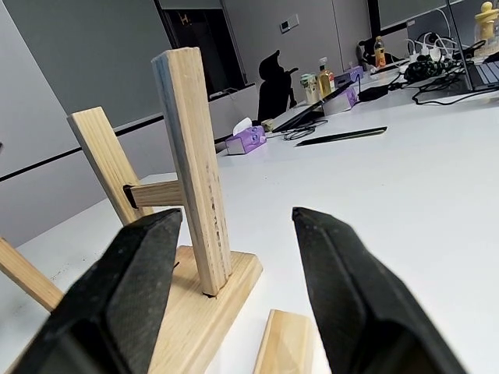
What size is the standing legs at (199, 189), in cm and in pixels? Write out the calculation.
Physical size ~ 20.8 cm
Opposite edges: (174, 49), (218, 292)
Size in pixels = sqrt((218 - 174)**2 + (292 - 49)**2) = 247 px
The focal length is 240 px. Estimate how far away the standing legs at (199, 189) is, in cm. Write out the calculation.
Distance = focal length * physical size / size in pixels = 240 * 20.8 / 247 = 20.2 cm
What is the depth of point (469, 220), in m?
0.239
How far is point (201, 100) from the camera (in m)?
0.181
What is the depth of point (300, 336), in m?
0.181
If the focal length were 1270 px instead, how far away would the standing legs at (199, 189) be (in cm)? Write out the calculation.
Distance = focal length * physical size / size in pixels = 1270 * 20.8 / 247 = 106.9 cm
